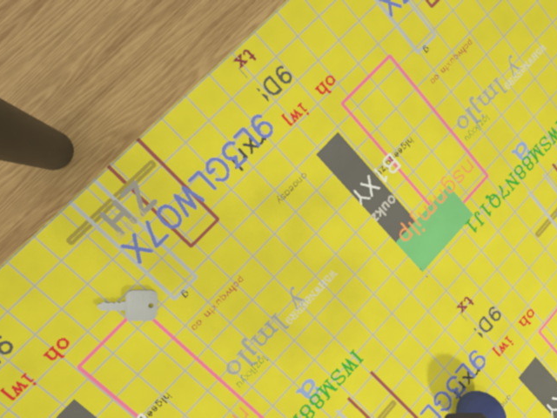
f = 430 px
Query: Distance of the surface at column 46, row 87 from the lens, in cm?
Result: 94.0 centimetres
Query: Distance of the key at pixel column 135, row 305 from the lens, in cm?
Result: 33.9 centimetres
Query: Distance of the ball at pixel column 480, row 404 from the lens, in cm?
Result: 39.0 centimetres
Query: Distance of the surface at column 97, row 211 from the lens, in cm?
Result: 33.3 centimetres
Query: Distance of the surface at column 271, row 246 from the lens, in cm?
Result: 36.9 centimetres
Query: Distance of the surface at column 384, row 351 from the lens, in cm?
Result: 40.0 centimetres
